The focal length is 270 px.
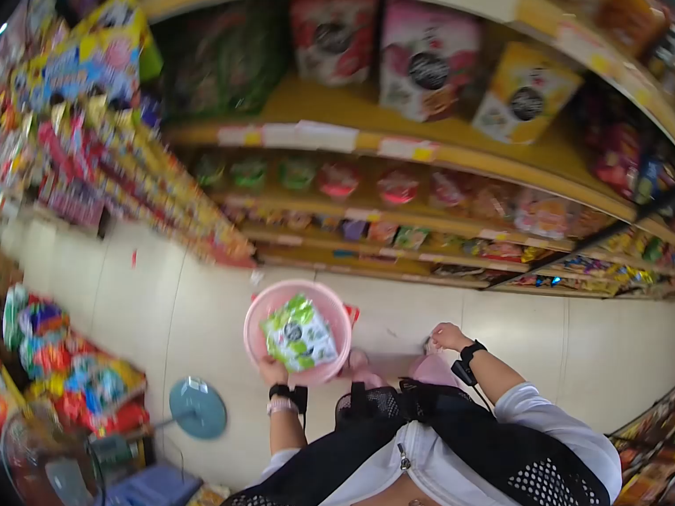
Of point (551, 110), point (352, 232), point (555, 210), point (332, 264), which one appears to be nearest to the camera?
point (551, 110)

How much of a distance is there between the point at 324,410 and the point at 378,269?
2.187 ft

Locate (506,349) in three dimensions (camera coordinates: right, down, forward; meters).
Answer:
(0.905, 0.530, 1.201)

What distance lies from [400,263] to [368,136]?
32.99 inches

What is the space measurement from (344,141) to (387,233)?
0.468m

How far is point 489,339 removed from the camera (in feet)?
4.057

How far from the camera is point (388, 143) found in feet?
1.328

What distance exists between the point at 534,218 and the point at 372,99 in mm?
516

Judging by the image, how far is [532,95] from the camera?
0.923 ft

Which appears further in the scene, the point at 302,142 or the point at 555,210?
the point at 555,210

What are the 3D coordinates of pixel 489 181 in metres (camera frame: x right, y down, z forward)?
(0.377, -0.176, 0.584)

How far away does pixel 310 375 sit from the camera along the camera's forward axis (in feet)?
2.560

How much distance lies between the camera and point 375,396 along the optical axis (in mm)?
506

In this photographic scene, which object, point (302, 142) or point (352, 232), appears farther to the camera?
point (352, 232)

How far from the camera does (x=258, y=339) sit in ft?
2.624

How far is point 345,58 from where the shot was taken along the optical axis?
37.5cm

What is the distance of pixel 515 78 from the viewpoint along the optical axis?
26.8 centimetres

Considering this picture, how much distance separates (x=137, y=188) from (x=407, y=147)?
1.587ft

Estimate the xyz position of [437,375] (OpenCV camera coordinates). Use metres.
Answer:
(0.267, 0.333, 0.647)

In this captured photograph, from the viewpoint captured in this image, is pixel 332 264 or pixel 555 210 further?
pixel 332 264

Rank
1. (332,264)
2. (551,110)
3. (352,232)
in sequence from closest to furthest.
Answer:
1. (551,110)
2. (352,232)
3. (332,264)

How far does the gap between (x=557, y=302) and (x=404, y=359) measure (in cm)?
100.2

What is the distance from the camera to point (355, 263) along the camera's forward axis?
3.965 ft
